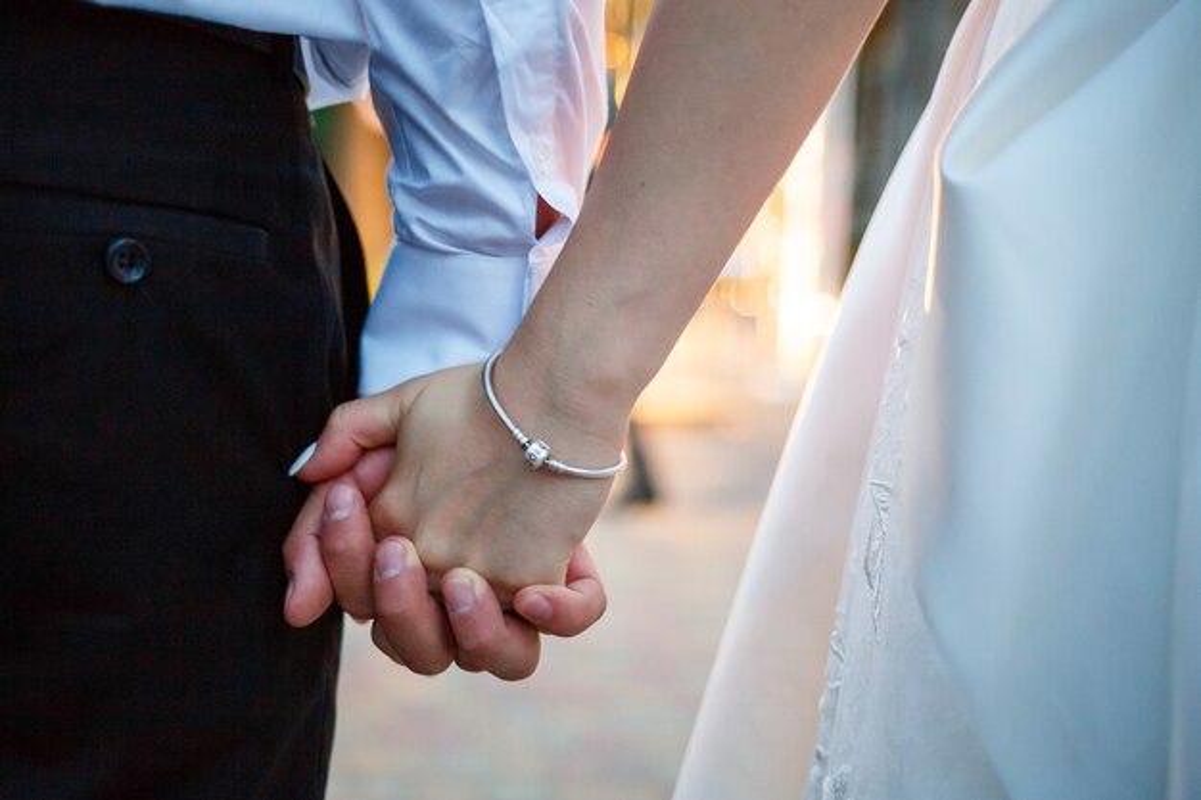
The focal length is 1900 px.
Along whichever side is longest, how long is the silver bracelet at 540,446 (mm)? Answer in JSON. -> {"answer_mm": 60}
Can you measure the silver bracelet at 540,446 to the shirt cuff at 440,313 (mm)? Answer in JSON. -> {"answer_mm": 109}
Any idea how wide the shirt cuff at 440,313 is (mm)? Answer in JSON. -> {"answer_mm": 83}
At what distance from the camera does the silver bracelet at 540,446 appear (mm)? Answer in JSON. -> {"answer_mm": 751}
